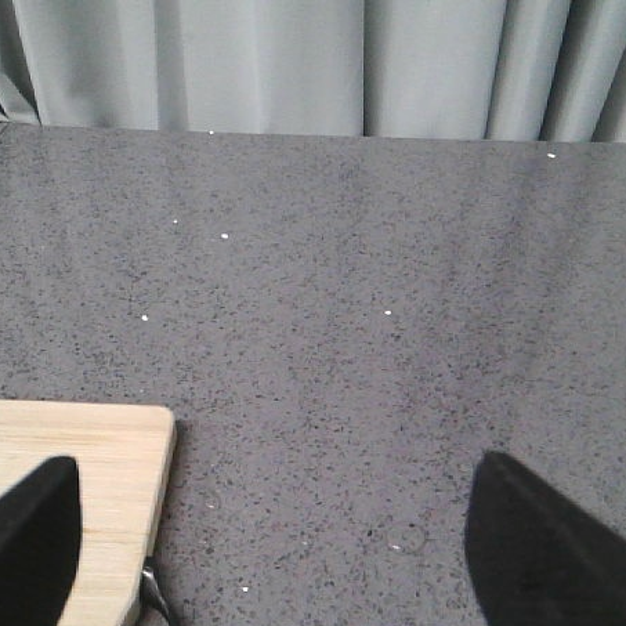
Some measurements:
end effector to the black strap at [151, 593] axial ... 0.12 m
Tool tip up/down in camera frame to the black strap at [151, 593] ... down
the black strap at [151, 593] lateral displacement ... left 0.05 m
